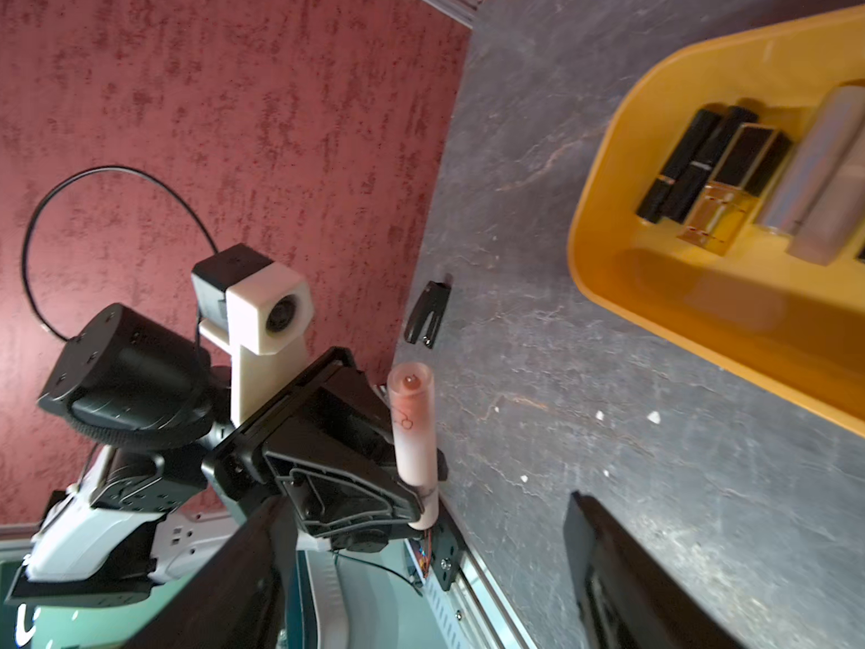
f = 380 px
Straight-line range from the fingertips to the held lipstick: 0.059m.
